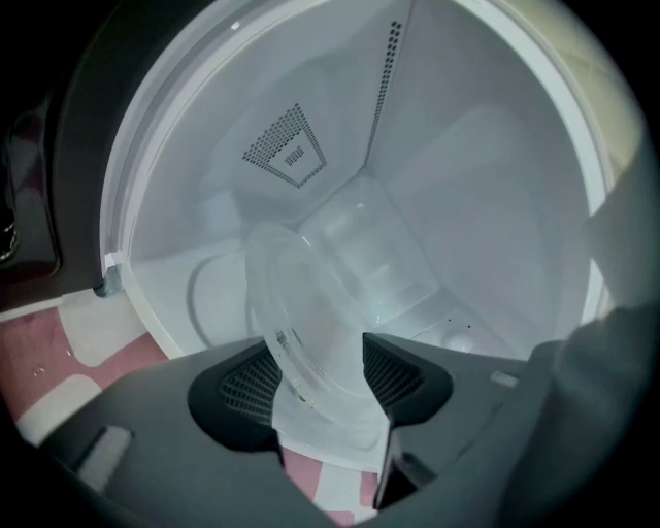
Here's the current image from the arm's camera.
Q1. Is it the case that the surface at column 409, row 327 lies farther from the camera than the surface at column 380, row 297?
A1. nope

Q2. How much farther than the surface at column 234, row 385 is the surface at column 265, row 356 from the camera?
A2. About 2.5 centimeters.

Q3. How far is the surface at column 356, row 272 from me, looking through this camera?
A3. The depth is 30.9 centimeters.

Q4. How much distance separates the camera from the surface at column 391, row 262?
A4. Its depth is about 28.9 centimeters.

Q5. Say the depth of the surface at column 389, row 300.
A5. 30.0 centimeters from the camera.

